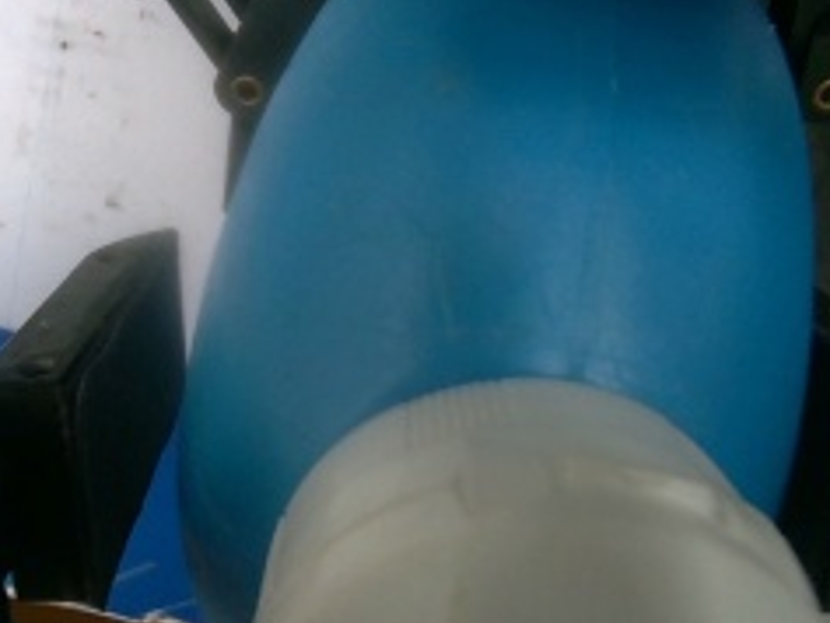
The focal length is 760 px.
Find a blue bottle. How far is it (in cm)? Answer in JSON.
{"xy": [520, 215], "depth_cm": 6.8}
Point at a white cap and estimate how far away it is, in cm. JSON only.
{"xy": [516, 519], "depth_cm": 5.2}
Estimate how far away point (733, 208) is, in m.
0.071
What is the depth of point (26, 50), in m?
0.349
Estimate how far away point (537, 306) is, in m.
0.067
